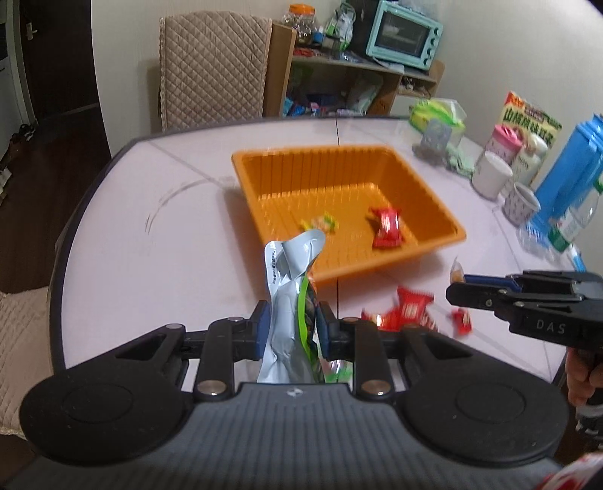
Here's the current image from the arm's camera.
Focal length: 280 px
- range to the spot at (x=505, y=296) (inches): 6.0
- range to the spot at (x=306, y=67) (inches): 51.1
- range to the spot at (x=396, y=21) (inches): 37.6
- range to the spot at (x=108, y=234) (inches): 12.7
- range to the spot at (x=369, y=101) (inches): 50.8
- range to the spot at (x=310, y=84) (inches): 54.0
